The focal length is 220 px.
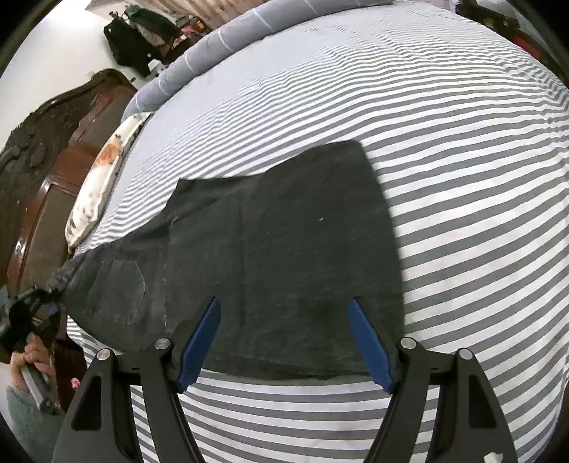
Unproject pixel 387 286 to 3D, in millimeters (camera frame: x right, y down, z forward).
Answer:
(78, 34, 149)

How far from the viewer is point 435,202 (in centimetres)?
15.1

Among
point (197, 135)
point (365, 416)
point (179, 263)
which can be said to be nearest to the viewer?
point (365, 416)

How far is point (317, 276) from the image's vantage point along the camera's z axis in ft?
0.579

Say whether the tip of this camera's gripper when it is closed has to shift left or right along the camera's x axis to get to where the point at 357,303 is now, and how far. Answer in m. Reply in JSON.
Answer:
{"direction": "right", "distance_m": 0.035}

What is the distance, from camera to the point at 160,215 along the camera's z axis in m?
0.314

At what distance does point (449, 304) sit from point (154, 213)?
1.427 ft

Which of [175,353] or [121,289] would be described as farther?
[121,289]

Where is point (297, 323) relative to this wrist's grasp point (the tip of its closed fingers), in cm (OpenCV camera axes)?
(1.0, 3.1, 4.0)

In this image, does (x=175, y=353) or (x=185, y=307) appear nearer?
(x=175, y=353)

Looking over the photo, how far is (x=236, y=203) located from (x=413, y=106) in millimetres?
248

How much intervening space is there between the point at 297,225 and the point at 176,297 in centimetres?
17.1

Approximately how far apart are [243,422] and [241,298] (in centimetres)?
12.7

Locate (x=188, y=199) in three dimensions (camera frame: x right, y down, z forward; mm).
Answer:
(-132, -57, 286)

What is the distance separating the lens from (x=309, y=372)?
0.498 ft

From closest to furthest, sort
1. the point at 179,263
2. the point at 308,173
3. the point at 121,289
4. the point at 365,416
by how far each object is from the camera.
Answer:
the point at 365,416 → the point at 308,173 → the point at 179,263 → the point at 121,289

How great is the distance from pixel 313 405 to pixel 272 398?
0.121 feet

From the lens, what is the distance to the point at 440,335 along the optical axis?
117mm

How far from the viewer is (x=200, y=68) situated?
70.1 centimetres

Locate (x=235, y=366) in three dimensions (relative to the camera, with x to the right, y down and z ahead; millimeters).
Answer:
(-44, 118, 179)

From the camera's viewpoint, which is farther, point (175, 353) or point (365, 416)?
point (365, 416)

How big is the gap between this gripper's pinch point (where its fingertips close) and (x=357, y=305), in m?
0.047

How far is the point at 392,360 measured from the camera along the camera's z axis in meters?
0.064

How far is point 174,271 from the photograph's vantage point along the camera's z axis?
0.258 m

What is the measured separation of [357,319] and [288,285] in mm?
95

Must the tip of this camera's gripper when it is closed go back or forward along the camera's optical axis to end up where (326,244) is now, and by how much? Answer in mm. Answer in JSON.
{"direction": "forward", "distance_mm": 54}

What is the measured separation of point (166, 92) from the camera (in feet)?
2.537
